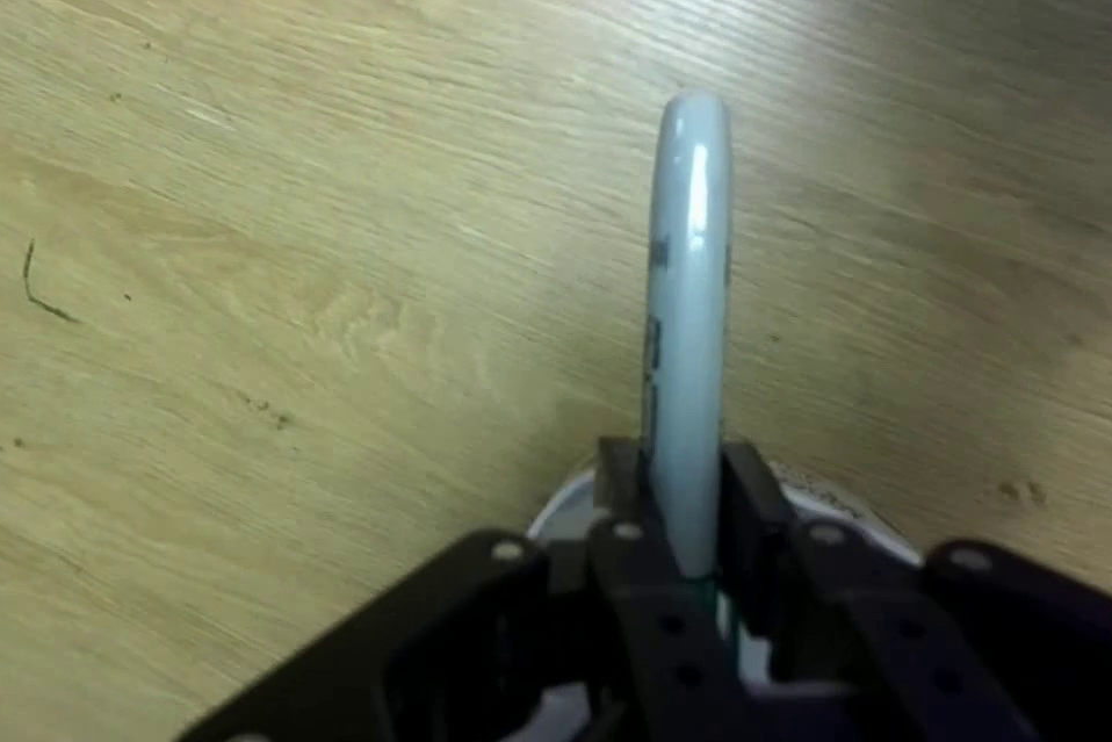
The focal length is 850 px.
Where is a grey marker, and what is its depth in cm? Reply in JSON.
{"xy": [693, 151], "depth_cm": 15.8}
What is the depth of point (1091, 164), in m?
0.298
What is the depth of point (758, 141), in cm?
31.4
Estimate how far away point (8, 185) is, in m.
0.367
